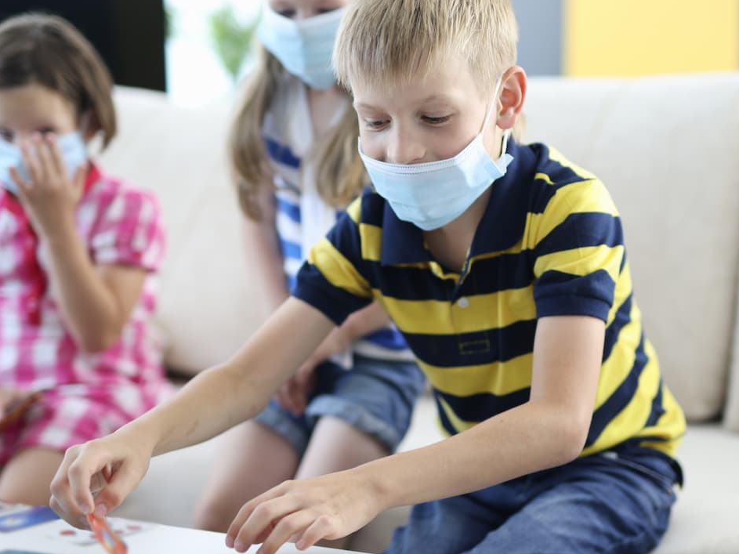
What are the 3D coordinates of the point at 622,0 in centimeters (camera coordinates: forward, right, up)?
(359, 84, 92)

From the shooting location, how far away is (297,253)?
5.21 feet

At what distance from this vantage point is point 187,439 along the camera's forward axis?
109 cm

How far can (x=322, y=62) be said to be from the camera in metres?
1.43

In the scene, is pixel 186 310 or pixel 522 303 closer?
pixel 522 303

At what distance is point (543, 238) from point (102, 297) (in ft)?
2.57

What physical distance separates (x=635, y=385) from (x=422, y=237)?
0.94 feet

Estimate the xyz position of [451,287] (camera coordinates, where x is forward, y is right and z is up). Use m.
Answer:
(1.15, 0.09, -0.01)

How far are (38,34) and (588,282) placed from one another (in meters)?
1.06

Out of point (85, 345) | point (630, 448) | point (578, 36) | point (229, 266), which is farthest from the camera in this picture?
point (578, 36)

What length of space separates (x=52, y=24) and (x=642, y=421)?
113 centimetres

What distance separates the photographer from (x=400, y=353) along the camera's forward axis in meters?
1.52

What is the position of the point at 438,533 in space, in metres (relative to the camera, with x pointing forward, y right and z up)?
(1.17, 0.07, -0.28)

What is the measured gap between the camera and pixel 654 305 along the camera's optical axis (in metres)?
1.68

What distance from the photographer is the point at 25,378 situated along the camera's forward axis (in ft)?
5.54

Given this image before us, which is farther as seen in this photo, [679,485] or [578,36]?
[578,36]

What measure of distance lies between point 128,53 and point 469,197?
173 cm

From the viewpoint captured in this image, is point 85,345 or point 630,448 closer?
point 630,448

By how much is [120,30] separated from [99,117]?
915 mm

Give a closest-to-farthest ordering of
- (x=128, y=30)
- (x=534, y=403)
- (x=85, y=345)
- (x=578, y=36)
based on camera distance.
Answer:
(x=534, y=403) → (x=85, y=345) → (x=128, y=30) → (x=578, y=36)

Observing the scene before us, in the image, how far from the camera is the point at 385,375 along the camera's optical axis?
1.50 m

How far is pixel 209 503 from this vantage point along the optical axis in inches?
55.5

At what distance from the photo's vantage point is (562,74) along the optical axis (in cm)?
380
